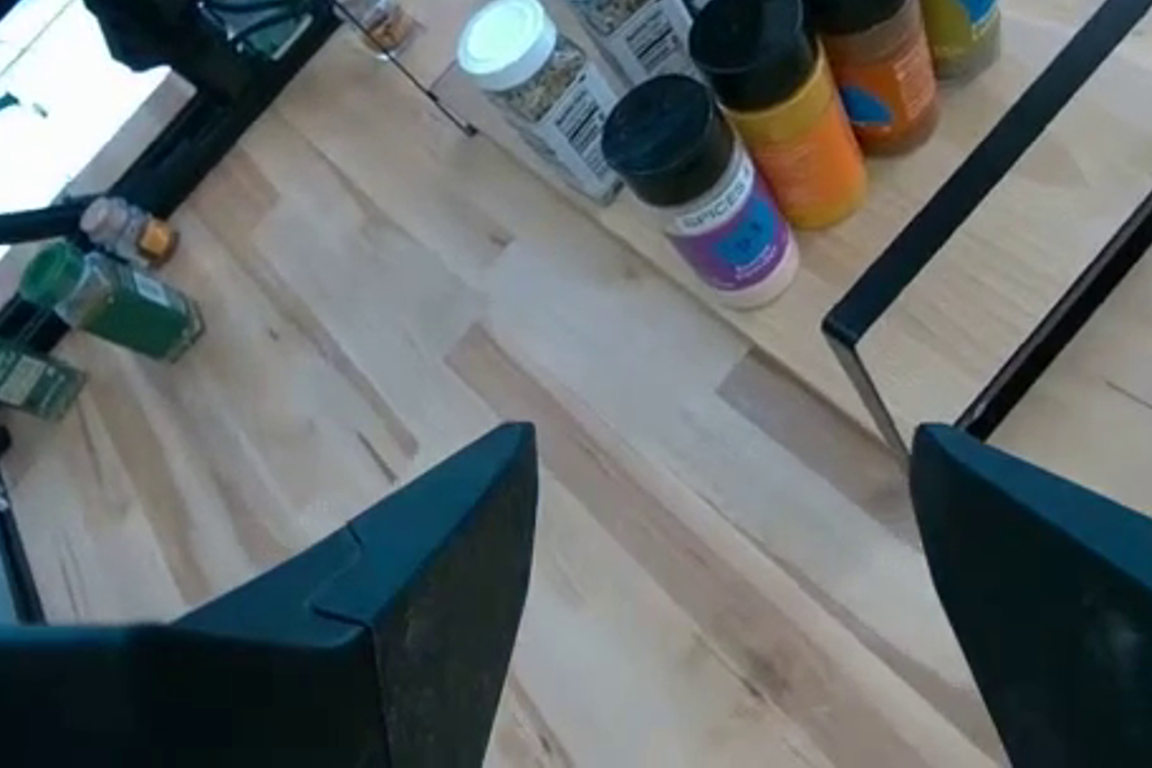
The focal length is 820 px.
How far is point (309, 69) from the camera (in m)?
0.715
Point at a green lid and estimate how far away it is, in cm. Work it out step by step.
Pixel: (56, 271)
Edge pixels: (29, 298), (77, 250)
Span in pixels = sqrt((77 - 29)^2 + (298 - 250)^2) = 68 px
Physical span: about 4.2 cm
Distance = focal length * physical span / span in pixels = 820 * 4.2 / 68 = 50.6 cm
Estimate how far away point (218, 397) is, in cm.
57.7
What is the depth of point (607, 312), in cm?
46.6
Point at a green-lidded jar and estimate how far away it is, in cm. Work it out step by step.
Pixel: (107, 299)
Edge pixels: (96, 335), (130, 267)
Span in pixels = sqrt((130 - 96)^2 + (335 - 267)^2) = 76 px
Physical span: about 5.1 cm
Distance = focal length * physical span / span in pixels = 820 * 5.1 / 76 = 55.0 cm
